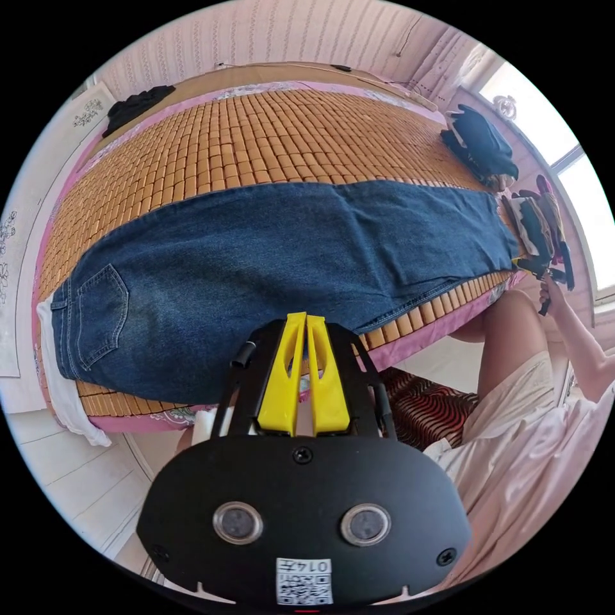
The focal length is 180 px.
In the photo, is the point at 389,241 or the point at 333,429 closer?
the point at 333,429

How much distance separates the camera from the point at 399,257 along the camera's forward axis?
9.24 inches

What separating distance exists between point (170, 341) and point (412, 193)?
1.464 ft

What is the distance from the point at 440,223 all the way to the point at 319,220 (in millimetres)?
240

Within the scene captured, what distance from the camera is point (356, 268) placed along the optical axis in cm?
22.2

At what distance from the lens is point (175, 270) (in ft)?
0.59

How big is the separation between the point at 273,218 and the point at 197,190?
16.0 centimetres

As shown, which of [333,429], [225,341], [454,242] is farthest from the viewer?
[454,242]

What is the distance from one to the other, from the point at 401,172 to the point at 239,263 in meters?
0.39

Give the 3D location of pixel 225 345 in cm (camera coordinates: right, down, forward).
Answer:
(-9.0, 3.3, 17.9)

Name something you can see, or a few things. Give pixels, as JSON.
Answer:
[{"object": "bed", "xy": [256, 141]}]

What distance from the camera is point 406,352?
0.869 ft

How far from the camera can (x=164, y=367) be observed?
159 millimetres

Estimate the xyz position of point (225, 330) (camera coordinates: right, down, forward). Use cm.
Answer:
(-9.1, 1.7, 18.2)

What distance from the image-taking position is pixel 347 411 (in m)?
0.06

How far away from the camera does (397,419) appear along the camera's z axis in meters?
0.38

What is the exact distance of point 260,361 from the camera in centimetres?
8.3
